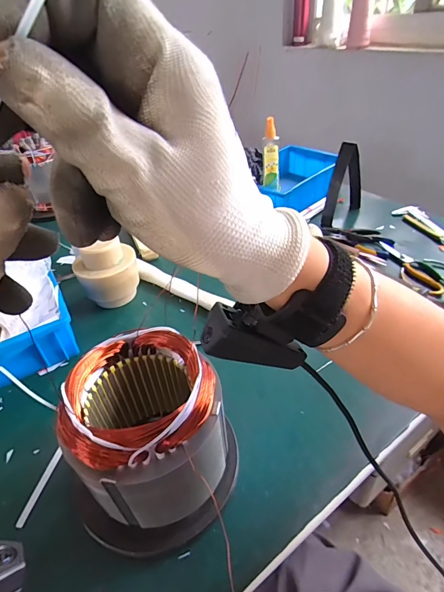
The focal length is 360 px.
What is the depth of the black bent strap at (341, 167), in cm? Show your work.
Edge pixels: (351, 142), (330, 228)
True size ≈ 20.9 cm
Apparent size = √((351 - 330)² + (228 - 142)²) = 89 px
Distance from the camera = focal length × true size / apparent size = 360 × 20.9 / 89 = 84.5 cm
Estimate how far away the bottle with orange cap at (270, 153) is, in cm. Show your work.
Edge pixels: (271, 116), (271, 189)
True size ≈ 17.8 cm
Apparent size = 189 - 116 = 73 px
Distance from the camera = focal length × true size / apparent size = 360 × 17.8 / 73 = 87.8 cm
